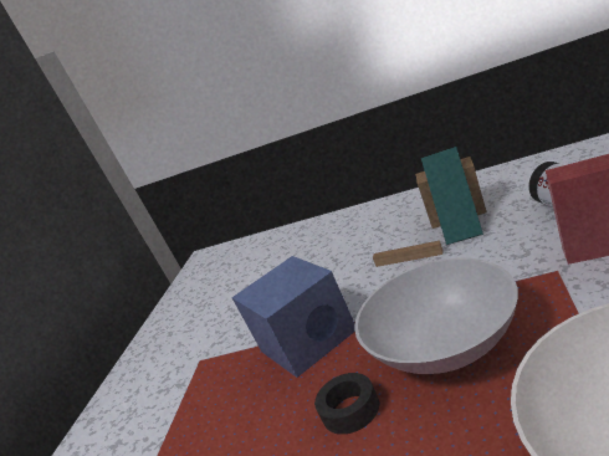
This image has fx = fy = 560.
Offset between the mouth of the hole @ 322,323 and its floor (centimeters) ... 1.2
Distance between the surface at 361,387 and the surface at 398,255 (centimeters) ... 22.4
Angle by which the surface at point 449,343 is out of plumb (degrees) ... 90
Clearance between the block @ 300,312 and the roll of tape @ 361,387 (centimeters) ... 5.7
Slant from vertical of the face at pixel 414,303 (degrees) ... 44
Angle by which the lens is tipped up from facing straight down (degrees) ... 68
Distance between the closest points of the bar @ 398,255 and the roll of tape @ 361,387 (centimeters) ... 20.4
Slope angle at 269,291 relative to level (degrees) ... 0
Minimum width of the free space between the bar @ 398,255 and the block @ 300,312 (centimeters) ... 9.2
